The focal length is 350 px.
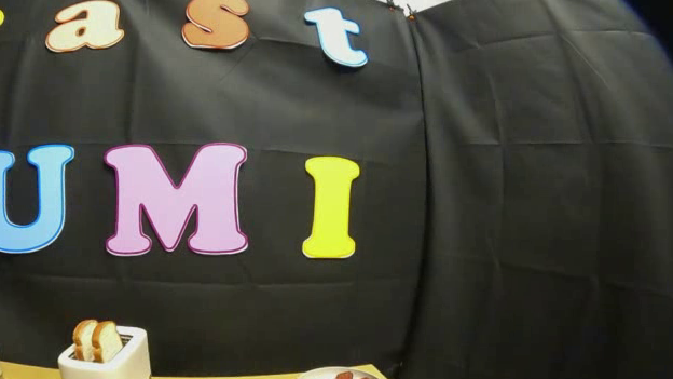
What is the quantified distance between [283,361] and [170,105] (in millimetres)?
875

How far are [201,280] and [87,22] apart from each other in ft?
3.13

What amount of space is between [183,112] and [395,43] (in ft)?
2.79

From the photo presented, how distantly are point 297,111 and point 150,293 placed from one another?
2.297ft

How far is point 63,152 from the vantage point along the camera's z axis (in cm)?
67.4

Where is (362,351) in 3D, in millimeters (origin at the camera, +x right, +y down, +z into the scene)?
(122, 567, 1002)

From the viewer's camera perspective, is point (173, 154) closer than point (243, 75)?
Yes

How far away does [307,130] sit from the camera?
38.89 inches

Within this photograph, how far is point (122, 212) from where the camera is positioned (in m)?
0.72

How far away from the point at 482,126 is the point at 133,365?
118.6cm

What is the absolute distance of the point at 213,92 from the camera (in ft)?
2.87

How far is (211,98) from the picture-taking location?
871mm

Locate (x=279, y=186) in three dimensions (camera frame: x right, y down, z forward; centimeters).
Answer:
(-15.2, -1.0, 92.4)

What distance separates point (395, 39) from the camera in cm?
121.6

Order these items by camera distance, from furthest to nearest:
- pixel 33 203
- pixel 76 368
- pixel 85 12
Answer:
pixel 85 12
pixel 33 203
pixel 76 368

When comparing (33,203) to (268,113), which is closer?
(33,203)

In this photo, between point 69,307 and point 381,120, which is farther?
point 381,120

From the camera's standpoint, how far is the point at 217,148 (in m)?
0.86

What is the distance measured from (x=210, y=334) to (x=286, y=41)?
39.71 inches

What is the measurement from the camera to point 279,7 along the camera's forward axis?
1.02 meters

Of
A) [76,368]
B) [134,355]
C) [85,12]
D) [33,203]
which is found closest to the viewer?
[76,368]

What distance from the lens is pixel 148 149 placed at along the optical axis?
0.78 m

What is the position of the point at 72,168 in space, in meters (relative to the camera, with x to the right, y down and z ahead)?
(-0.648, -0.085, 0.682)
